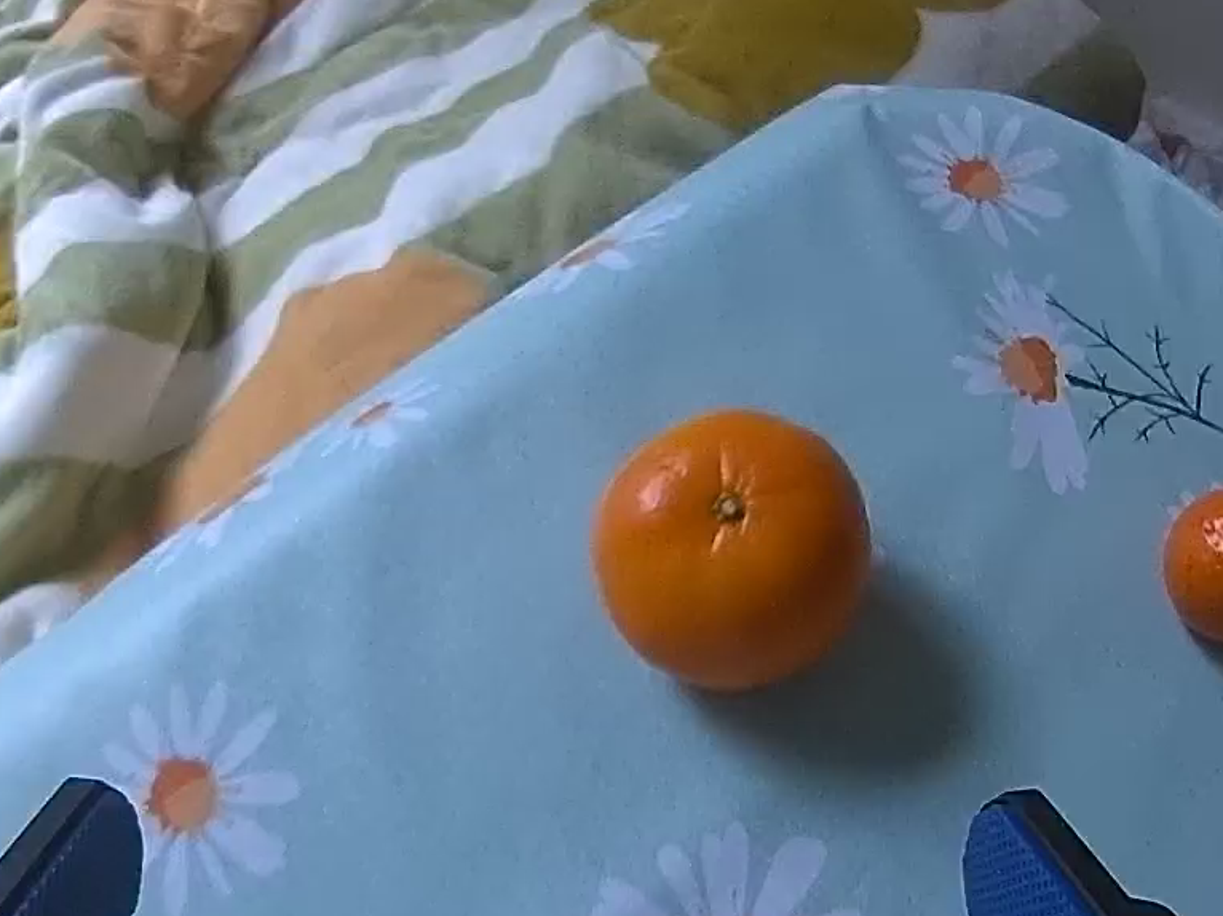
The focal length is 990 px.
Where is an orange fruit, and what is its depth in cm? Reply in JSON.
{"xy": [727, 538], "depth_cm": 18.5}
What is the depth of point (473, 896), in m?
0.198
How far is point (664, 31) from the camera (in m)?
0.517
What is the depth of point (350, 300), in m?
0.473
